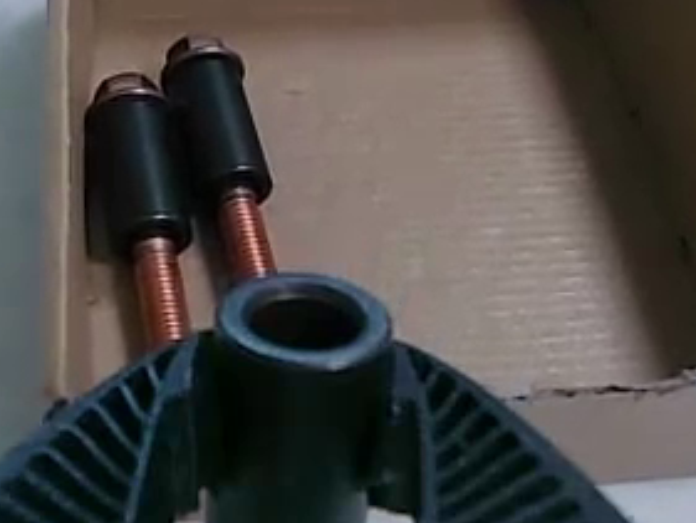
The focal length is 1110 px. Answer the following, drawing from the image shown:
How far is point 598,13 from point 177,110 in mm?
122

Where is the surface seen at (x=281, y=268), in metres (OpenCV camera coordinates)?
(-0.015, 0.002, 0.254)

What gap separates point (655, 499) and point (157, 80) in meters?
0.15

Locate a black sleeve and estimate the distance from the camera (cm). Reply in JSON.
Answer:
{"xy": [298, 519], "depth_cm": 13.1}

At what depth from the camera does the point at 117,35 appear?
289 mm

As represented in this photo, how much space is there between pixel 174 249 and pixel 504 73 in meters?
0.11

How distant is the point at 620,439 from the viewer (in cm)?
21.7

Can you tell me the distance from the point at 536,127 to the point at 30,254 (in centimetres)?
12.9

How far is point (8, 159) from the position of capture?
0.27m

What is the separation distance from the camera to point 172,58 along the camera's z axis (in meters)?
0.27

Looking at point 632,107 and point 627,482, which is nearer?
point 627,482

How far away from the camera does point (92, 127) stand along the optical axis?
0.26 m

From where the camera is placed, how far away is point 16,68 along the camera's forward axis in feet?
0.93

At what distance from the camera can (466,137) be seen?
0.927ft

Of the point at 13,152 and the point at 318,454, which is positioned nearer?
the point at 318,454

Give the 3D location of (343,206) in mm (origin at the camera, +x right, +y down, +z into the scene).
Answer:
(-1, -13, 266)

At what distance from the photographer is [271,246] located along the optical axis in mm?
257
